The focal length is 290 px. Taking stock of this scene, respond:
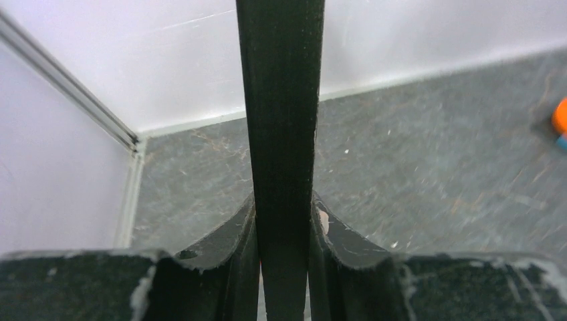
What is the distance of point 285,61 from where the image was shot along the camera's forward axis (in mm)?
73

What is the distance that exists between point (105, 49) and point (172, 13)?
15.3 cm

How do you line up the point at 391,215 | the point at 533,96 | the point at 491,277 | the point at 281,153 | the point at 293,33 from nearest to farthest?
the point at 491,277, the point at 293,33, the point at 281,153, the point at 391,215, the point at 533,96

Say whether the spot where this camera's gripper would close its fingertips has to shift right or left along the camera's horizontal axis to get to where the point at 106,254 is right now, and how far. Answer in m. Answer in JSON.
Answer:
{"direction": "left", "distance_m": 0.020}

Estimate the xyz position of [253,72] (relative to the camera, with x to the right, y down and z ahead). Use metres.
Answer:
(-0.009, -0.023, 0.075)

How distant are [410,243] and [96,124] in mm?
691

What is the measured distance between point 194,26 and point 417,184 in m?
0.502

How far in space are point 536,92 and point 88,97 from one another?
93.5 centimetres

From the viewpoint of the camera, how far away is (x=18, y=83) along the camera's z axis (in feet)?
1.585

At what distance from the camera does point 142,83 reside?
615 mm

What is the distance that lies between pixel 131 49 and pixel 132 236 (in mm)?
366

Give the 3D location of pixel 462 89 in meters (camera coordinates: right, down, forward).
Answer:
(0.377, -0.155, 0.622)

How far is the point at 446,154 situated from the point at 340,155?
0.656ft

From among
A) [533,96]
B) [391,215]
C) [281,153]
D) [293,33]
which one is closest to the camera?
[293,33]

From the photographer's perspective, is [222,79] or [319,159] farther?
[222,79]

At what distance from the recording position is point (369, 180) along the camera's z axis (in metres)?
0.552

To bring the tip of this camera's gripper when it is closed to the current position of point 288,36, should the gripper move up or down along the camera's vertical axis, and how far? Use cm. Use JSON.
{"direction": "up", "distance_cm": 4.9}

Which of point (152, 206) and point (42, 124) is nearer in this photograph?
point (42, 124)

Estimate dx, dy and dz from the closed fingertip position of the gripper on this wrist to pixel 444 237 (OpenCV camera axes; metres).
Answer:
(0.262, 0.108, 0.327)

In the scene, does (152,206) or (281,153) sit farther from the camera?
(152,206)

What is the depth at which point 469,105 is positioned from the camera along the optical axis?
0.599m

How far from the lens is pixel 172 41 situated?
1.785 ft

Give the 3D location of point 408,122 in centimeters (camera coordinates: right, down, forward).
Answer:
(25.1, -8.1, 60.4)

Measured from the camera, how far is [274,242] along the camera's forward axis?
0.365ft

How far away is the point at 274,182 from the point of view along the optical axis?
96 mm

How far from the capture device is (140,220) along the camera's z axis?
1.960ft

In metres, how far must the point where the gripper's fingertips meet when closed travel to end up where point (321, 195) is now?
0.413
